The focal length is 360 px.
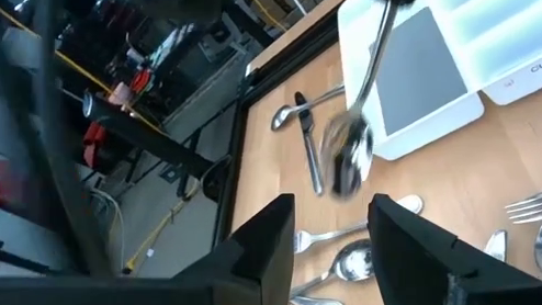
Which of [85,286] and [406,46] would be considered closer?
[85,286]

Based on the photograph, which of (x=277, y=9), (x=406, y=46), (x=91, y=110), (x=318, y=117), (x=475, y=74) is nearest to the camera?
(x=475, y=74)

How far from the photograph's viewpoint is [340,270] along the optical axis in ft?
1.11

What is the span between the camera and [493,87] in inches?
11.04

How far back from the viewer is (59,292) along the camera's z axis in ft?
0.12

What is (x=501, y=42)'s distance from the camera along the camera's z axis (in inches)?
11.77

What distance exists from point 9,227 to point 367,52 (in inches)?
155.65

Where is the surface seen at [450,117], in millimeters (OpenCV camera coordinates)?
(161, -31, 308)

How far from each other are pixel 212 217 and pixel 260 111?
2007mm

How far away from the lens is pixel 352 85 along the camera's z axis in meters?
0.42

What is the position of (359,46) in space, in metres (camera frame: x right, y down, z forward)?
(0.125, -0.149, 0.493)

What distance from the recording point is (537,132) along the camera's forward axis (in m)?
0.27

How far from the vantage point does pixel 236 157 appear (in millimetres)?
627

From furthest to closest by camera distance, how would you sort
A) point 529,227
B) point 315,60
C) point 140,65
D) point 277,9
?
point 277,9 > point 140,65 > point 315,60 > point 529,227

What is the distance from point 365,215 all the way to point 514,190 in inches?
5.46

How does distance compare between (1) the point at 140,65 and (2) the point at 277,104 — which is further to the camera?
(1) the point at 140,65

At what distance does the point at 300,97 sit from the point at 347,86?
171 mm

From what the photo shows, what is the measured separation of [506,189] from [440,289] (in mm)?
257

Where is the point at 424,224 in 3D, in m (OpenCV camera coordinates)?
(0.036, 0.017, 0.082)

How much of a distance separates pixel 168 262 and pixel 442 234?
2.90 metres

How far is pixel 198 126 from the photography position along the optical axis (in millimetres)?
3722

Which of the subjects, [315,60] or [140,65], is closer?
[315,60]

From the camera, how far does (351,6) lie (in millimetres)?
509
